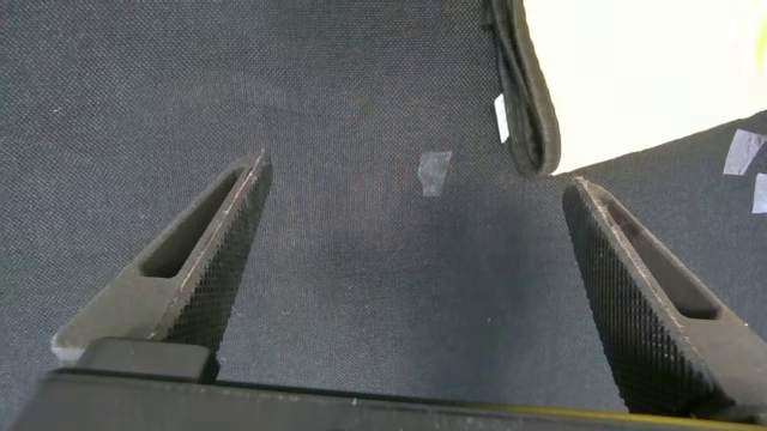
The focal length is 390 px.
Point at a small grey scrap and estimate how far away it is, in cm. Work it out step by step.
Location: (435, 161)
Edges: (427, 195), (437, 152)
Apparent span = √((437 − 427)² + (195 − 152)²) = 44 px
Actual span ≈ 2.5 cm
Depth = focal length × actual span / apparent span = 390 × 2.5 / 44 = 22.2 cm
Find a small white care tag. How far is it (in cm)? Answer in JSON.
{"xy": [499, 103], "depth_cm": 21.9}
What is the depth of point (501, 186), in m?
0.228
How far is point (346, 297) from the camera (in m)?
0.226
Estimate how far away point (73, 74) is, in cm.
18.5
